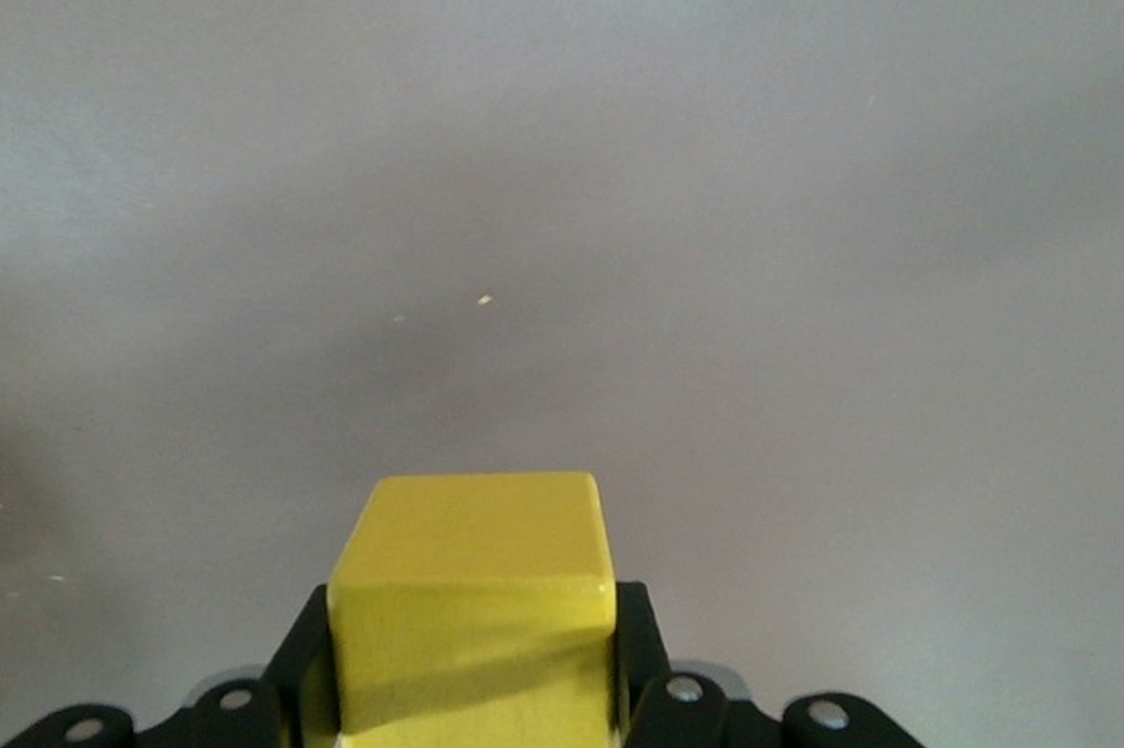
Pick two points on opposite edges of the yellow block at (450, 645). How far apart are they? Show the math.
Physical size ~ 4.8 cm
Opposite edges: (333, 645), (614, 645)
Size in the image = 614 - 333 = 281 px
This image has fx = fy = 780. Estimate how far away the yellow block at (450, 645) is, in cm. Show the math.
Distance from the camera = focal length * physical size / size in the image = 780 * 4.8 / 281 = 13.3 cm
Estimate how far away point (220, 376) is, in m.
0.410
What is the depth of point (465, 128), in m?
0.362
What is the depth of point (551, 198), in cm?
37.3
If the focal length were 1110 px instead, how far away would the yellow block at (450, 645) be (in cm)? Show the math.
Distance from the camera = focal length * physical size / size in the image = 1110 * 4.8 / 281 = 19.0 cm
